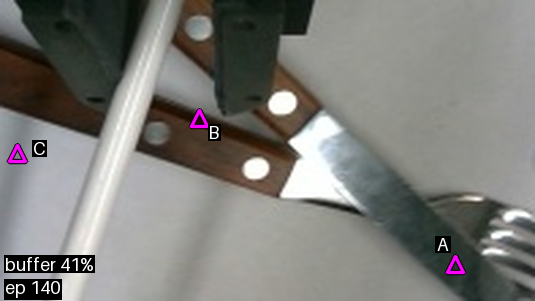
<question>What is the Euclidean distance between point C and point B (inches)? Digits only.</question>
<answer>1.9</answer>
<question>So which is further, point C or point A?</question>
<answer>point A</answer>
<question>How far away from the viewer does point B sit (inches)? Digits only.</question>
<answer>5.7</answer>
